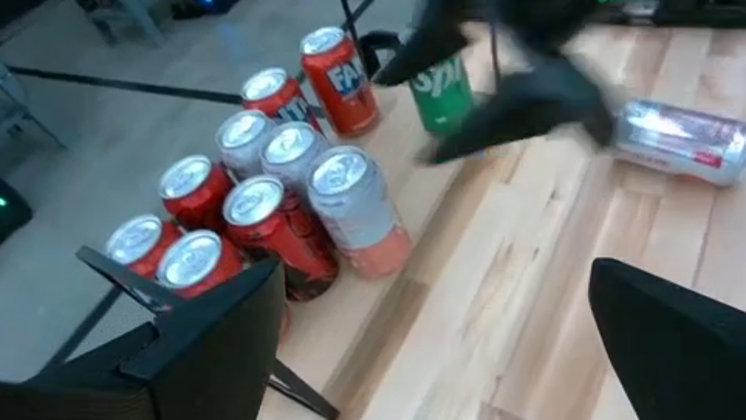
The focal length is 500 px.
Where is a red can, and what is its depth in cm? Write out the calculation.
Pixel: (330, 59)
Edges: (317, 31), (362, 132)
Size in the image = √((362 - 317)² + (132 - 31)²) = 111 px
Real size ≈ 13.0 cm
Distance from the camera = focal length · real size / size in the image = 500 · 13.0 / 111 = 58.6 cm
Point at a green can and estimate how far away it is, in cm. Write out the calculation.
Pixel: (440, 87)
Edges: (416, 107), (469, 88)
Size in the image = √((469 - 416)² + (107 - 88)²) = 56 px
Real size ≈ 6.1 cm
Distance from the camera = focal length · real size / size in the image = 500 · 6.1 / 56 = 54.5 cm
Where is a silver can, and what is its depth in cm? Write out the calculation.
Pixel: (691, 143)
Edges: (676, 173), (692, 110)
Size in the image = √((692 - 676)² + (173 - 110)²) = 65 px
Real size ≈ 6.3 cm
Distance from the camera = focal length · real size / size in the image = 500 · 6.3 / 65 = 48.5 cm
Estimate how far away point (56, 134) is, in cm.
265.4
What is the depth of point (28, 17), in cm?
376.4
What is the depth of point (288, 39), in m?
2.639
